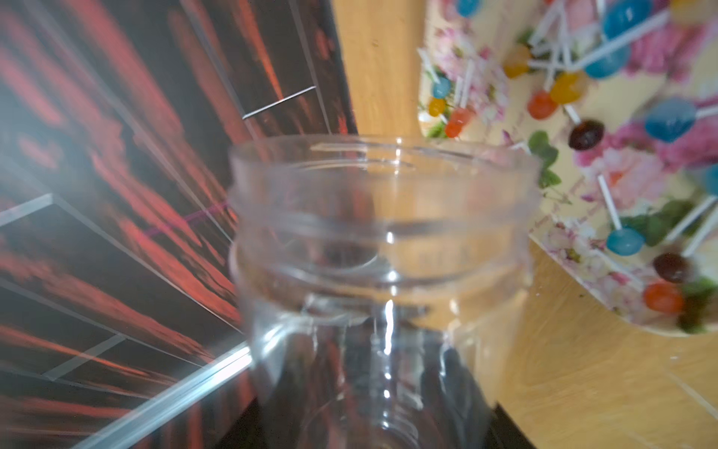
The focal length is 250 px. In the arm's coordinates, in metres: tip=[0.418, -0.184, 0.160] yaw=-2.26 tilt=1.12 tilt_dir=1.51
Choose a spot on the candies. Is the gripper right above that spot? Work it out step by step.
Candies: at (583, 89)
Where the gripper would land: (603, 200)
Error right in the image ≈ -0.041 m
Error up in the image ≈ 0.037 m
Image right, in the arm's axes = (cos(yaw), sin(yaw)) = (cos(-2.26), sin(-2.26)) = (-0.636, -0.772)
Image up, in the arm's axes = (-sin(yaw), cos(yaw)) = (0.772, -0.636)
Move = error right * image right + error up * image up = -0.041 * (-0.636, -0.772) + 0.037 * (0.772, -0.636) = (0.055, 0.008) m
Target = tip + move = (0.418, -0.184) + (0.055, 0.008) = (0.473, -0.176) m
Length of the move = sqrt(0.055^2 + 0.008^2) = 0.056 m
Lined up (within 0.02 m)? 0.056 >= 0.02, so no
